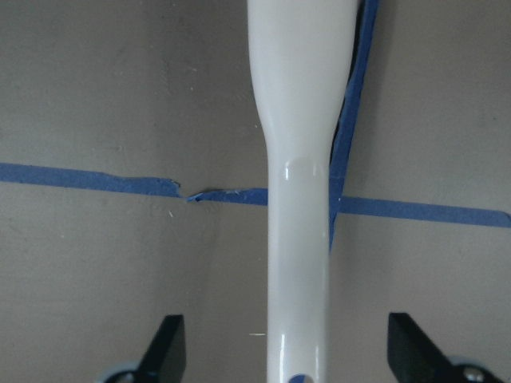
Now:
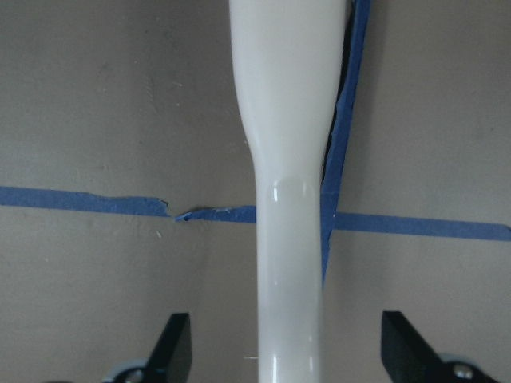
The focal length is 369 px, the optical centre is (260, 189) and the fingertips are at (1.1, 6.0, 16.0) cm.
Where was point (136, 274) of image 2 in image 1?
[148, 252]
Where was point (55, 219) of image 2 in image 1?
[72, 198]
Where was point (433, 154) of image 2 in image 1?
[436, 141]
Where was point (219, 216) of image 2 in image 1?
[228, 198]
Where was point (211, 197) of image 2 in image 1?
[221, 179]
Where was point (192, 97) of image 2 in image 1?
[205, 82]
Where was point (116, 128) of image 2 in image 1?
[131, 110]
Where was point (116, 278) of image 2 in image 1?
[128, 255]
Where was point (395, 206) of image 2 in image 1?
[398, 191]
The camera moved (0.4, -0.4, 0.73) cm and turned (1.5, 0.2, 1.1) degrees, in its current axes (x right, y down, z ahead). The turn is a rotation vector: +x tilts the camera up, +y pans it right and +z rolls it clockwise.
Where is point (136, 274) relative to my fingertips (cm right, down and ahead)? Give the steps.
Match in image 1: (148, 252)
Lens distortion: small
Without the rotation = (148, 252) rotated by (-1.5, -0.2, -1.1) degrees = (147, 264)
Disparity in x = 147 - 136 = 11 px
Pixels from centre = 147 - 260 = -113 px
Depth = (focal length × move right - pixels from centre × move ahead) / disparity = (369 × 0.4 - (-113) × 0.73) / 11 = (147.6 - (-82.49)) / 11 = 230.09 / 11 = 20.9 cm
Right of the camera = (x - centre x) × depth / focal length = (136 - 260) × 20.9 / 369 = -7.0 cm
Down from the camera = (y - centre y) × depth / focal length = (274 - 189) × 20.9 / 369 = 4.8 cm
Offset = (right, down, depth) - fingertips = (-7.0, 4.8, 20.9) - (1.1, 6.0, 16.0) = (-8.1, -1.2, 4.9) cm
If I closed now, would that point be between the fingertips? no
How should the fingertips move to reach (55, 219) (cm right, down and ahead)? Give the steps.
Match in image 1: (72, 198)
Lens distortion: small, but there's too little parallax to triangulate reliably
Depth ≈ 18.8 cm
Right of the camera = (x - centre x) × depth / focal length = (55 - 260) × 18.8 / 369 = -10.4 cm
Down from the camera = (y - centre y) × depth / focal length = (219 - 189) × 18.8 / 369 = 1.5 cm
Offset = (right, down, depth) - fingertips = (-10.4, 1.5, 18.8) - (1.1, 6.0, 16.0) = (-11.5, -4.5, 2.8) cm
If I closed now, would that point be between the fingertips? no
